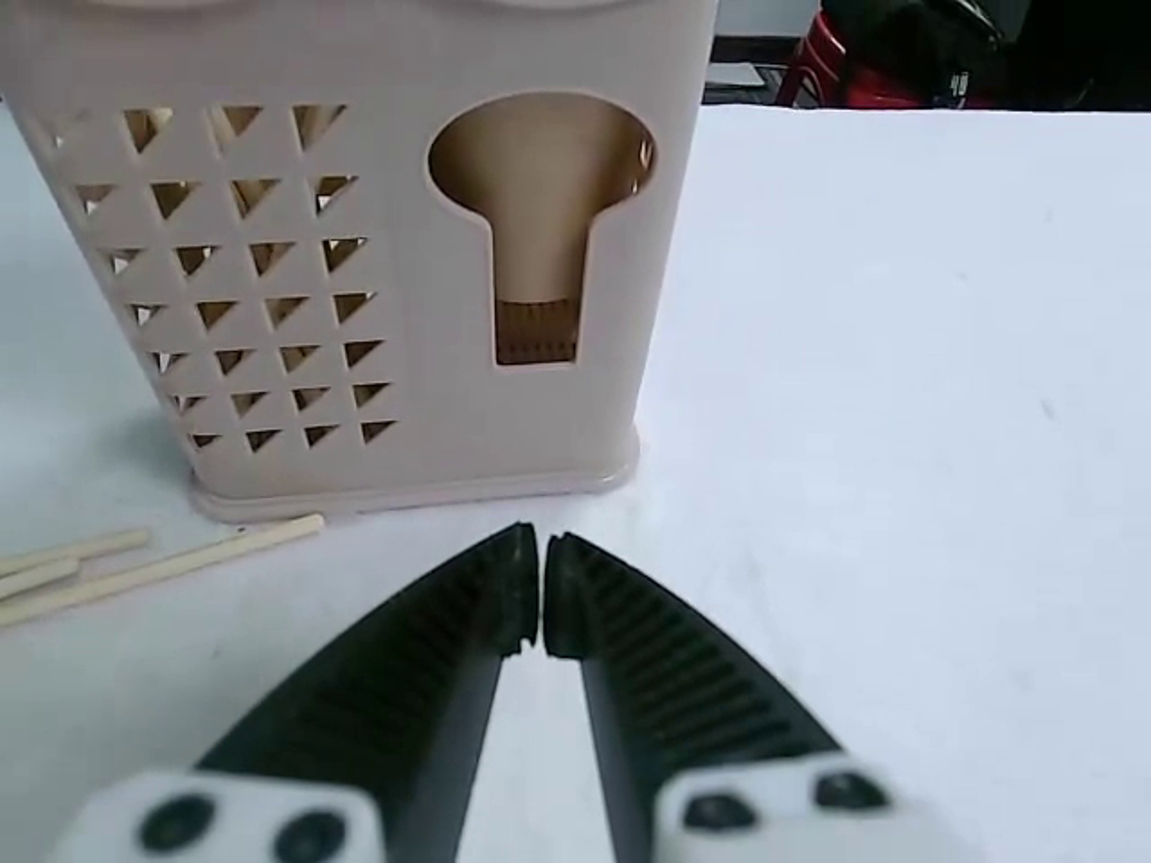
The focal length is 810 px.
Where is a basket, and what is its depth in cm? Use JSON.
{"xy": [362, 270], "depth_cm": 18.6}
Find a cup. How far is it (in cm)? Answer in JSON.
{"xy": [542, 216], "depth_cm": 18.6}
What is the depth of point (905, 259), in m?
0.359
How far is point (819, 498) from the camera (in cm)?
26.7
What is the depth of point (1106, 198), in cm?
40.2
